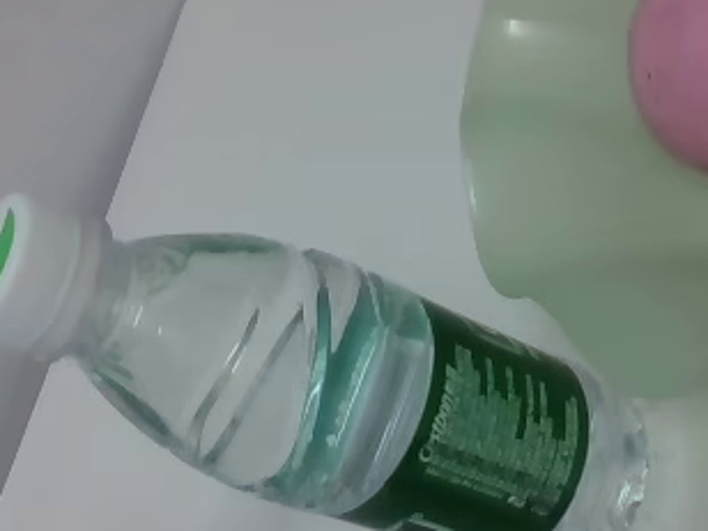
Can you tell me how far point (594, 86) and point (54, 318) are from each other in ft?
0.590

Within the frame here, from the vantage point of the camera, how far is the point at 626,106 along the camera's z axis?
39.5cm

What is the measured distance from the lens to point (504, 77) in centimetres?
40.2

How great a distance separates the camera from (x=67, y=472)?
2.188 ft

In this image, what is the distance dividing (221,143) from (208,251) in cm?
35.6

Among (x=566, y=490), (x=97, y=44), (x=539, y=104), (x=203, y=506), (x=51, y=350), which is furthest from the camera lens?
(x=97, y=44)

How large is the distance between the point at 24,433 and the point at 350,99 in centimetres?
30.5

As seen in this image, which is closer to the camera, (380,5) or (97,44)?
(380,5)

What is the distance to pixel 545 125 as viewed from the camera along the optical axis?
393 millimetres

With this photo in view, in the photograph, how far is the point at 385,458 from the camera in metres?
0.321

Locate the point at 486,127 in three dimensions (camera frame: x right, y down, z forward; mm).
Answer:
(37, -39, 393)

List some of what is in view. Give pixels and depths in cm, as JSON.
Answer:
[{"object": "bottle", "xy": [332, 394], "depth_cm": 31.3}]

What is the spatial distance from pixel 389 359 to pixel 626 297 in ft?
0.213

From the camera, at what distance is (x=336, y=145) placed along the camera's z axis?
0.576 metres

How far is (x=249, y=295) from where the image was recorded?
31.1 centimetres

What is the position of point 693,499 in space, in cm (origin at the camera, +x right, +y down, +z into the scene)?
(8.8, 6.1, 35.3)

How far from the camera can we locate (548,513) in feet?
1.136

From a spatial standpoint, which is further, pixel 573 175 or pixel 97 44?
pixel 97 44
